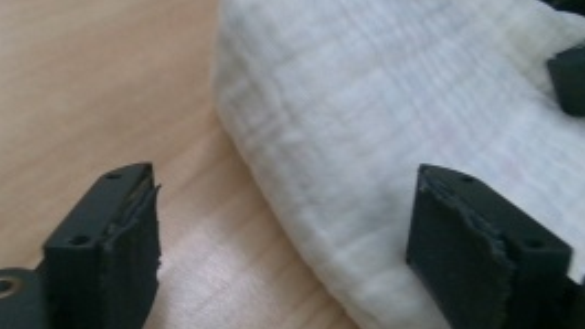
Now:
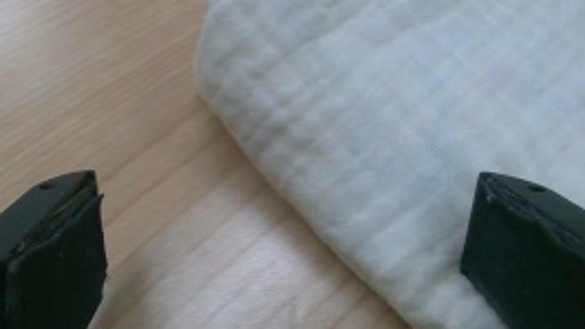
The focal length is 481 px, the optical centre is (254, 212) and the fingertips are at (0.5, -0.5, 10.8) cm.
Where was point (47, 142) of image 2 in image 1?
[7, 192]
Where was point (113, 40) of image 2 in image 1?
[75, 95]
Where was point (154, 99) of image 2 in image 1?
[117, 154]
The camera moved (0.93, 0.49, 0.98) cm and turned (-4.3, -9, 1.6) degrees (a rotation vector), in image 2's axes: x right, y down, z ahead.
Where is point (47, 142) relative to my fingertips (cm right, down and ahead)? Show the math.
In image 1: (7, 192)
Lens distortion: small
With the camera's turn undone = (7, 192) rotated by (4.3, 9, -1.6) degrees = (94, 164)
Disparity in x = 94 − 47 = 47 px
Pixels from centre = 94 − 254 = -160 px
Depth = (focal length × move right − pixels from centre × move ahead) / disparity = (481 × 0.93 − (-160) × 0.98) / 47 = (447.33 − (-156.8)) / 47 = 604.13 / 47 = 12.9 cm
Right of the camera = (x − centre x) × depth / focal length = (47 − 254) × 12.9 / 481 = -5.6 cm
Down from the camera = (y − centre y) × depth / focal length = (142 − 212) × 12.9 / 481 = -1.9 cm
From the fingertips = (right, down, depth) − fingertips = (-5.6, -1.9, 12.9) − (0.5, -0.5, 10.8) = (-6.1, -1.4, 2.1) cm
Is that point where the fingertips would close? no
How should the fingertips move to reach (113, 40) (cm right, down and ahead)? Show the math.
In image 1: (75, 95)
Lens distortion: small
With the camera's turn undone = (75, 95) rotated by (4.3, 9, -1.6) degrees = (151, 66)
Disparity in x = 151 − 113 = 38 px
Pixels from centre = 151 − 254 = -103 px
Depth = (focal length × move right − pixels from centre × move ahead) / disparity = (481 × 0.93 − (-103) × 0.98) / 38 = (447.33 − (-100.94)) / 38 = 548.27 / 38 = 14.4 cm
Right of the camera = (x − centre x) × depth / focal length = (113 − 254) × 14.4 / 481 = -4.2 cm
Down from the camera = (y − centre y) × depth / focal length = (40 − 212) × 14.4 / 481 = -5.1 cm
From the fingertips = (right, down, depth) − fingertips = (-4.2, -5.1, 14.4) − (0.5, -0.5, 10.8) = (-4.7, -4.6, 3.6) cm
Is that point where the fingertips would close? no
